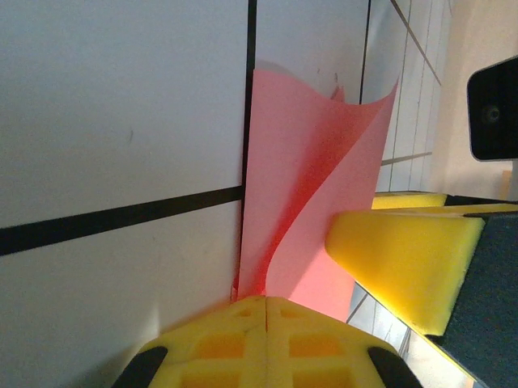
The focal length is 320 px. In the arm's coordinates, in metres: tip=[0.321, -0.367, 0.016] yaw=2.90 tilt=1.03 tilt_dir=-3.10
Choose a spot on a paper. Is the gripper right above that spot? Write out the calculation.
Paper: pixel (316, 149)
Where the gripper would land: (240, 304)
Error right in the picture ≈ 0.035 m
Error up in the picture ≈ 0.045 m
Picture right, in the arm's axes = (cos(yaw), sin(yaw)) = (cos(2.90), sin(2.90)) = (-0.971, 0.239)
Picture up, in the arm's axes = (-sin(yaw), cos(yaw)) = (-0.239, -0.971)
Move = error right × picture right + error up × picture up = 0.035 × (-0.971, 0.239) + 0.045 × (-0.239, -0.971) = (-0.045, -0.035) m
New position = tip + move = (0.321, -0.367) + (-0.045, -0.035) = (0.276, -0.402) m
Distance to move = √((-0.045)² + (-0.035)²) = 0.057 m
Lined up (within 0.02 m)? 0.057 ≥ 0.02, so no
